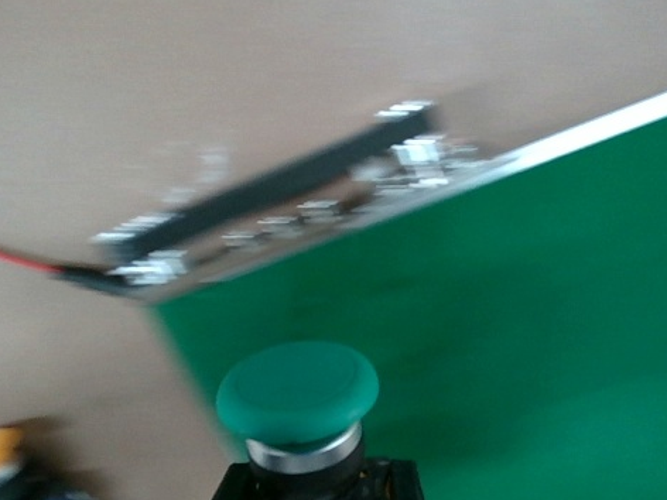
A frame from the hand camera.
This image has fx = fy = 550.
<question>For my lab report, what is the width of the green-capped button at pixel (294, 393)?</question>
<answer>3.9 centimetres.</answer>
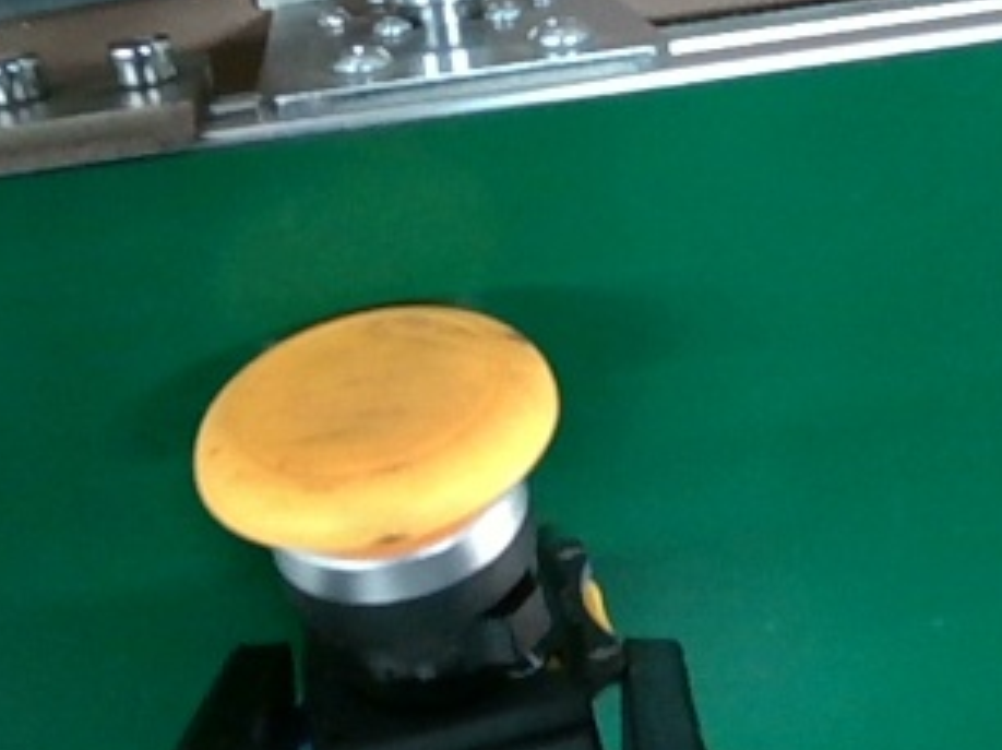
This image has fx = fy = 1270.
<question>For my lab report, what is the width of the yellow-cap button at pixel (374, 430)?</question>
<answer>3.8 centimetres.</answer>
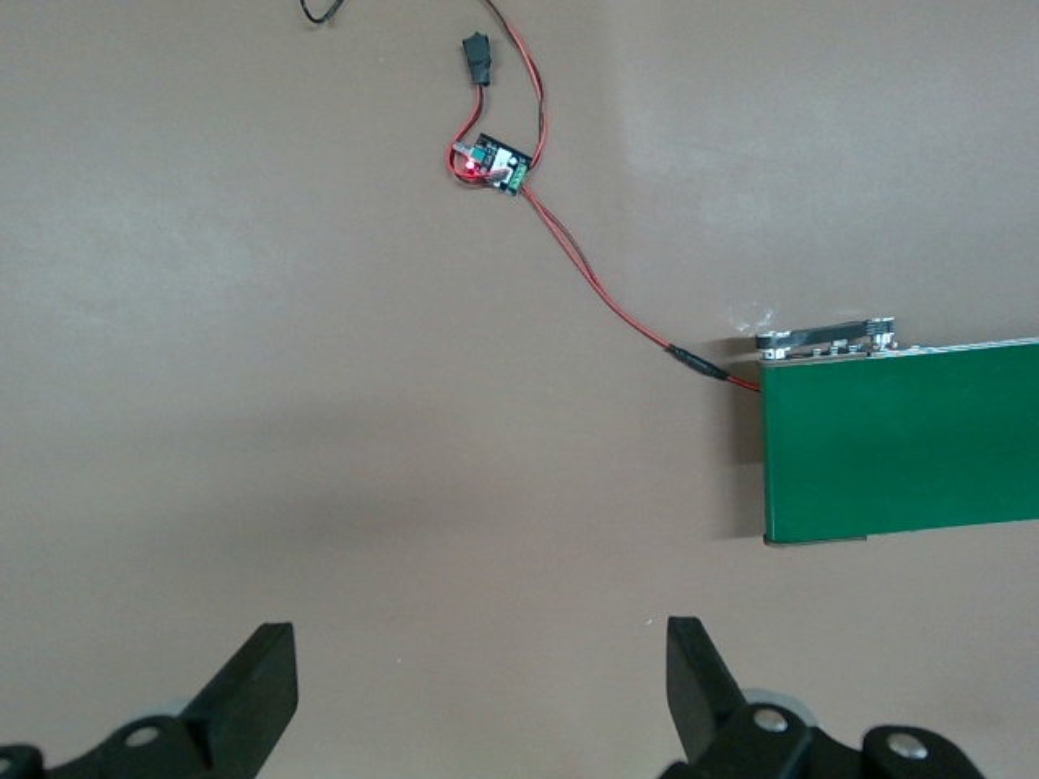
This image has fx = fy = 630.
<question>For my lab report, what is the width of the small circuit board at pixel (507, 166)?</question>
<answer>3.5 centimetres.</answer>
